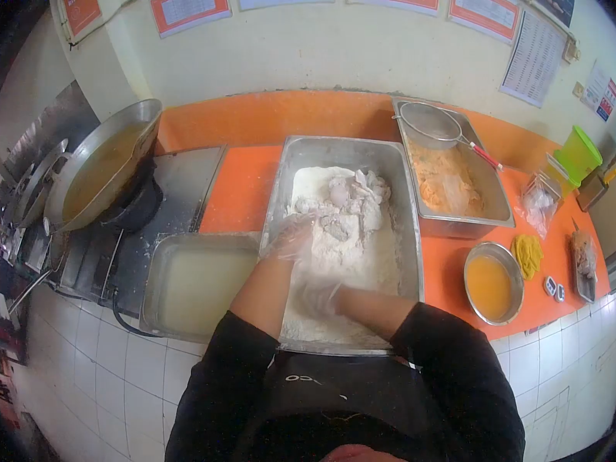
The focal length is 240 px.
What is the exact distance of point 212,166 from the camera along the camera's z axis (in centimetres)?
76.9

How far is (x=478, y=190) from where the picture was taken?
2.118ft

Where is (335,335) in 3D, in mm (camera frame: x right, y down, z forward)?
(57, 225, 470)

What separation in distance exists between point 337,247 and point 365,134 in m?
0.597

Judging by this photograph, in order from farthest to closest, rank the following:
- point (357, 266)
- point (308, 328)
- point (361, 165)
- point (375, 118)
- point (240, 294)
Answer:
point (375, 118)
point (361, 165)
point (357, 266)
point (308, 328)
point (240, 294)

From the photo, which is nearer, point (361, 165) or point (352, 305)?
point (352, 305)

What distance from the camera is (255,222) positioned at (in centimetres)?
66.8

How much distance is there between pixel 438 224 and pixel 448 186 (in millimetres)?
139

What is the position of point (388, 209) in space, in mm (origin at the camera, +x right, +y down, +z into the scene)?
(225, -61, 638)

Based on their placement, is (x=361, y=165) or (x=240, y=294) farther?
(x=361, y=165)

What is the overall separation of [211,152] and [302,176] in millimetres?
404

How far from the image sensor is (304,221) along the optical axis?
448 millimetres

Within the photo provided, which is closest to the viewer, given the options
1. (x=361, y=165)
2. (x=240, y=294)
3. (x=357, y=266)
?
(x=240, y=294)

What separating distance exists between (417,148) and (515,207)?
458mm

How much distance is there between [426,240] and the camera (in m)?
0.668

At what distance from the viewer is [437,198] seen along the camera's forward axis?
0.645 meters

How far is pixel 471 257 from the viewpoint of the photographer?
50.6 cm

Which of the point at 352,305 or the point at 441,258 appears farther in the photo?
the point at 441,258

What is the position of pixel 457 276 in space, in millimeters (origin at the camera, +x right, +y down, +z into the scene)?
(411, 126, 549)

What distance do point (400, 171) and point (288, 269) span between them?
38.1 centimetres

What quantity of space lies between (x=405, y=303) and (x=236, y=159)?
27.90 inches

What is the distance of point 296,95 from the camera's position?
2.619ft

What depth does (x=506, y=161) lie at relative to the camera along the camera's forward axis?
75.2 cm
